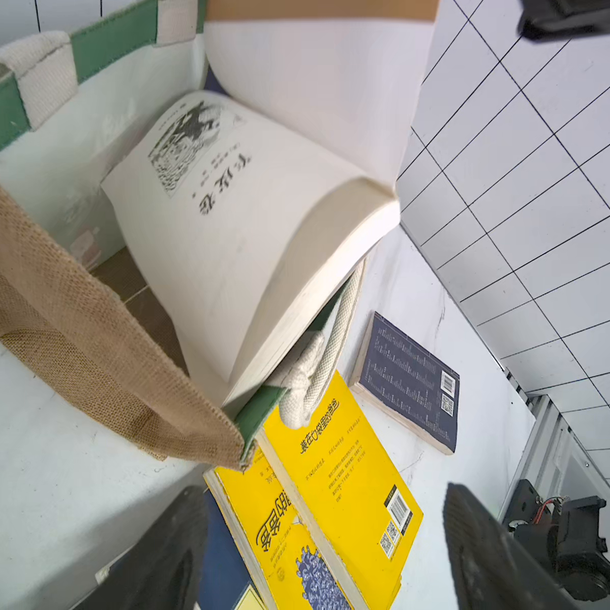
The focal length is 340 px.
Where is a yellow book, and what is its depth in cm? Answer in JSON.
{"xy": [289, 573], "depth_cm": 30.3}
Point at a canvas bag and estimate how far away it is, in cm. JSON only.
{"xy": [8, 159], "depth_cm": 17.8}
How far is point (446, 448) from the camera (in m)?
0.488
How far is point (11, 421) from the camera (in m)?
0.283
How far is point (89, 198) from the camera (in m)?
0.246
